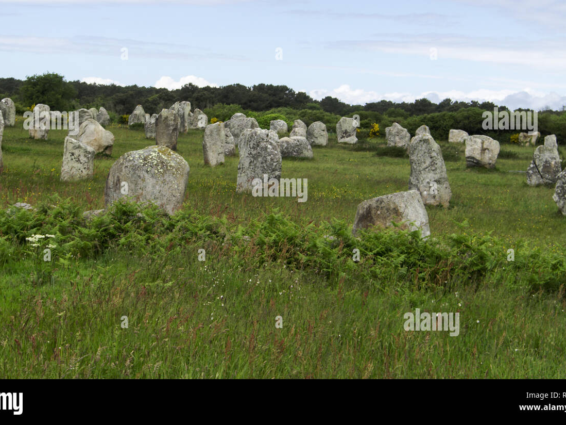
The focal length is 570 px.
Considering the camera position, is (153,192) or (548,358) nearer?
(548,358)

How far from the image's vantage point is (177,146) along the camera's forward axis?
36.0 m

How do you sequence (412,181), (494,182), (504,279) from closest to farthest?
(504,279)
(412,181)
(494,182)

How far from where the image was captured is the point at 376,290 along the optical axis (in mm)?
7938

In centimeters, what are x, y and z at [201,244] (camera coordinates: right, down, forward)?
(-135, 53, 933)

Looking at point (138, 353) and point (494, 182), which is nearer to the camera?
point (138, 353)

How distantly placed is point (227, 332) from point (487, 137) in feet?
92.7

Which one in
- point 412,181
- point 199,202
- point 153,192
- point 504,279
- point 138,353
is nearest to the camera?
point 138,353

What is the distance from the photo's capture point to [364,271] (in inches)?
338

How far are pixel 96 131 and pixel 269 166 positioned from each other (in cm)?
1179

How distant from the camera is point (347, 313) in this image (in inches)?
268

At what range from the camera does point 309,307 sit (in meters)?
6.80

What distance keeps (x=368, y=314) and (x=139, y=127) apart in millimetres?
47403

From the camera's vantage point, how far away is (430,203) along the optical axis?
19.7 m

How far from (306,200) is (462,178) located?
1181 cm

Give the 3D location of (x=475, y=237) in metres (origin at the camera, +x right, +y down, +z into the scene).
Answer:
(3.23, 0.42, 9.53)

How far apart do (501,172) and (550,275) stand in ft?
74.7

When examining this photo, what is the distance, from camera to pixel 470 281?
8713 mm

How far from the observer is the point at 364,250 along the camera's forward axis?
9282 millimetres

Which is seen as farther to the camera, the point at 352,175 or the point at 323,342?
the point at 352,175

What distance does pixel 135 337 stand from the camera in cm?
553

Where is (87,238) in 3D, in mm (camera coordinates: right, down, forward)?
(-3209, 427, 9294)

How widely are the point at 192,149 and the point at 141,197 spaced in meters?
23.0
